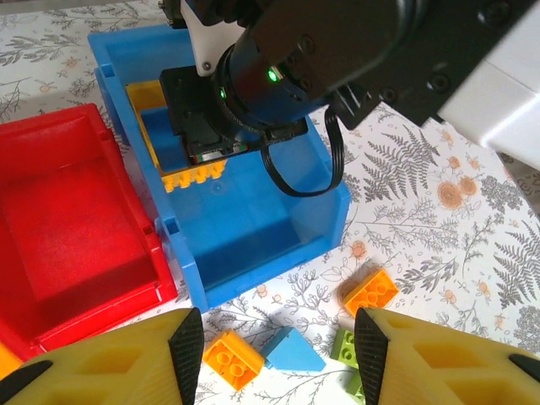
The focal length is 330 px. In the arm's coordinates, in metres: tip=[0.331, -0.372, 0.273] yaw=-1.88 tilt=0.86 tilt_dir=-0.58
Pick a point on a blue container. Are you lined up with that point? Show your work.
Blue container: at (254, 270)
Where the gripper would land, going straight down: (200, 327)
Error right in the image: about 0.039 m
Error up in the image: about 0.048 m
Image right, in the arm's axes = (cos(yaw), sin(yaw)) = (cos(-1.88), sin(-1.88)) = (-0.304, -0.953)
Image up, in the arm's axes = (-sin(yaw), cos(yaw)) = (0.953, -0.304)
Move = error right * image right + error up * image up = 0.039 * (-0.304, -0.953) + 0.048 * (0.953, -0.304) = (0.034, -0.052) m
New position = tip + move = (0.331, -0.372) + (0.034, -0.052) = (0.365, -0.424) m
Length of the move = sqrt(0.034^2 + (-0.052)^2) = 0.062 m
Lined up (within 0.02 m)? 0.062 >= 0.02, so no
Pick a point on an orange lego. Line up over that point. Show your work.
Orange lego: at (229, 359)
Where the gripper would land, going straight down: (200, 327)
Error right in the image: about 0.026 m
Error up in the image: about -0.028 m
Image right, in the arm's axes = (cos(yaw), sin(yaw)) = (cos(-1.88), sin(-1.88)) = (-0.304, -0.953)
Image up, in the arm's axes = (-sin(yaw), cos(yaw)) = (0.953, -0.304)
Move = error right * image right + error up * image up = 0.026 * (-0.304, -0.953) + (-0.028) * (0.953, -0.304) = (-0.035, -0.016) m
New position = tip + move = (0.331, -0.372) + (-0.035, -0.016) = (0.296, -0.388) m
Length of the move = sqrt((-0.035)^2 + (-0.016)^2) = 0.038 m
Already lined up (within 0.02 m)? 0.038 >= 0.02, so no
